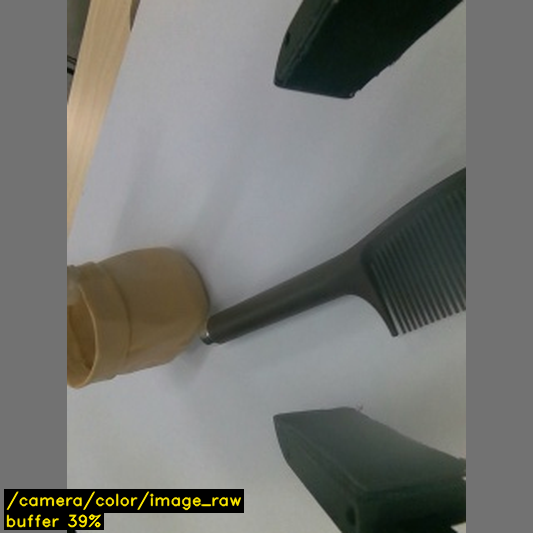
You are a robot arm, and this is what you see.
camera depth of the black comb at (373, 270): 16.6 centimetres.
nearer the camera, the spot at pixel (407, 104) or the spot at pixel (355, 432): The spot at pixel (355, 432).
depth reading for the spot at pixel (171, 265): 23.1 centimetres.
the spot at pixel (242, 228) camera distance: 21.8 centimetres.
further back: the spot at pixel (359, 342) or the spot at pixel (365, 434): The spot at pixel (359, 342).
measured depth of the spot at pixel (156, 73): 25.1 centimetres.
